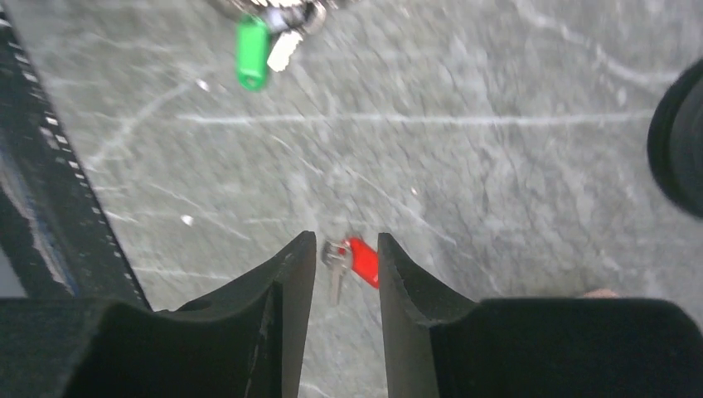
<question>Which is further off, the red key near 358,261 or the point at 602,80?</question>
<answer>the red key near 358,261</answer>
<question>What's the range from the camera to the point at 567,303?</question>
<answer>3.3 cm</answer>
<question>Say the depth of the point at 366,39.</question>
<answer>23.5 cm</answer>
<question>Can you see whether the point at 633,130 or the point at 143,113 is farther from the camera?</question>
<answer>the point at 143,113</answer>
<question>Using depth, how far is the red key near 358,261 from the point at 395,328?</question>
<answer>17.7 cm</answer>
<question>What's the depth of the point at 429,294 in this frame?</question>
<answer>8.3 cm</answer>
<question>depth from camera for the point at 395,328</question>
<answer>9.0 cm</answer>
